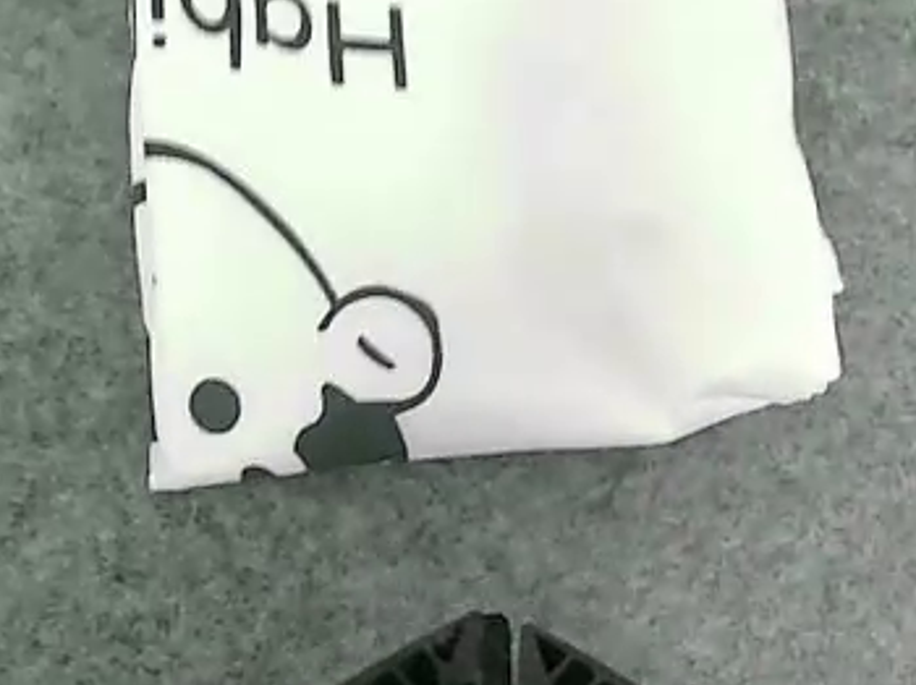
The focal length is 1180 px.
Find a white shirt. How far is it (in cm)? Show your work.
Location: (475, 118)
Edges: (131, 162), (795, 121)
Size in pixels = sqrt((795 - 131)**2 + (162 - 121)**2) = 665 px
Actual size ~ 13.9 cm
Distance = focal length * actual size / size in pixels = 1180 * 13.9 / 665 = 24.7 cm
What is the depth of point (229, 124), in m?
0.239
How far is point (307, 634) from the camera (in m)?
0.249
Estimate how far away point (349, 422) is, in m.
0.240
